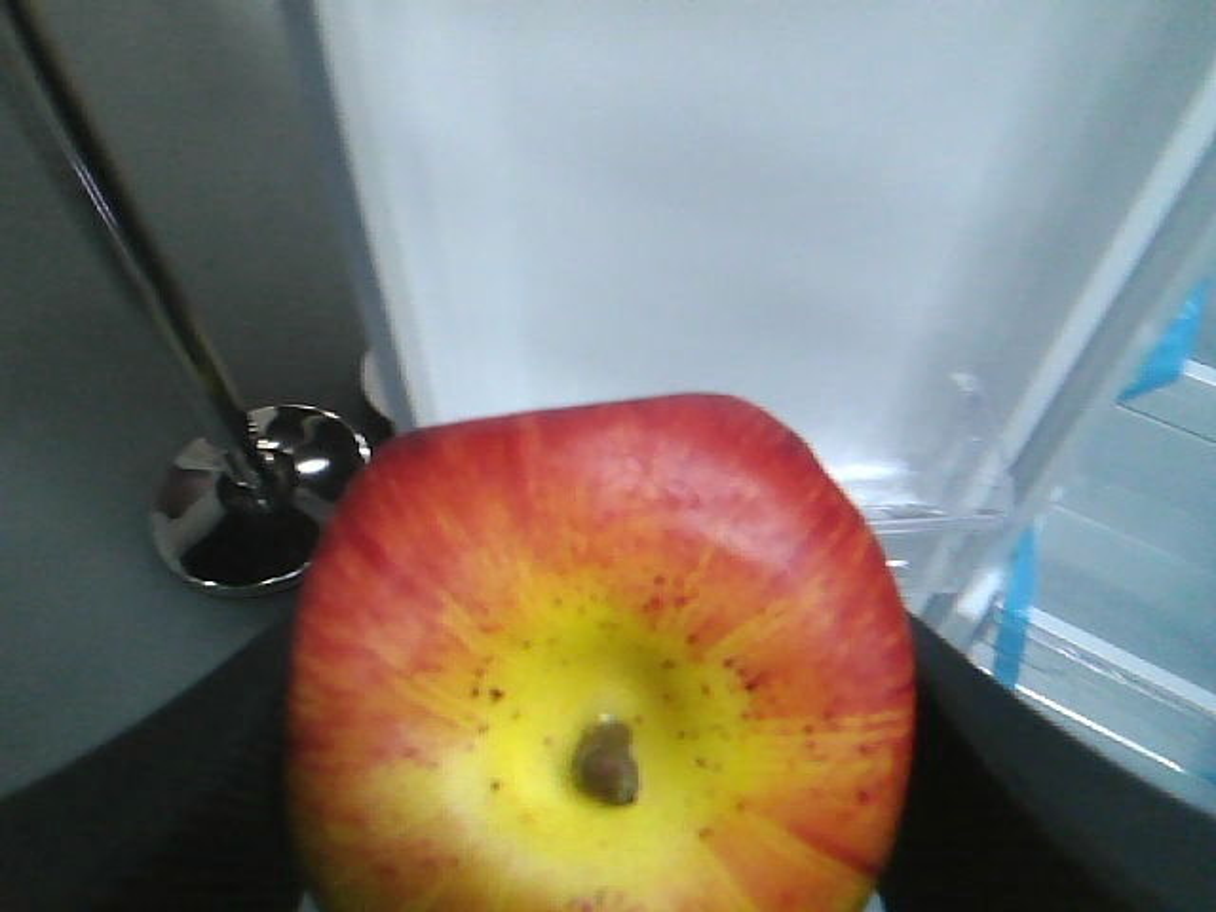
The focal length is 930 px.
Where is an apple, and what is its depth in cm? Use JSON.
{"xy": [605, 665], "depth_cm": 8.8}
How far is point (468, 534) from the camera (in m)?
0.088
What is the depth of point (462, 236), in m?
0.389
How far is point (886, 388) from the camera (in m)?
0.506
